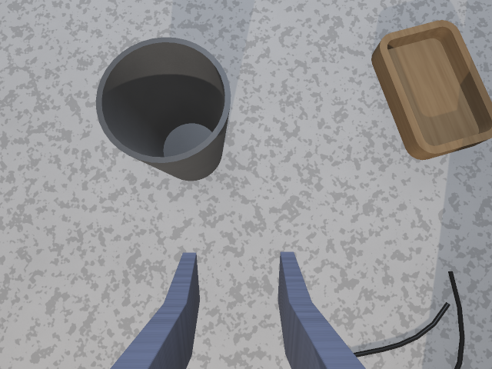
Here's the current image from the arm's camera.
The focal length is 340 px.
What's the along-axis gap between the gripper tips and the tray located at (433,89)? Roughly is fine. Estimated 0.18 m.
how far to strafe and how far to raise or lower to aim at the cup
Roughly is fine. Correction is 0.05 m to the left and 0.04 m up.
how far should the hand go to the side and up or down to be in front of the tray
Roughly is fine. 0.16 m to the right and 0.04 m up to line up with the tray.
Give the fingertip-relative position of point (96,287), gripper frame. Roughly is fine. You'd move 0.10 m to the left, 0.09 m down and 0.09 m forward.
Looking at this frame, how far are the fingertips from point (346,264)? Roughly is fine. About 0.14 m straight-line.
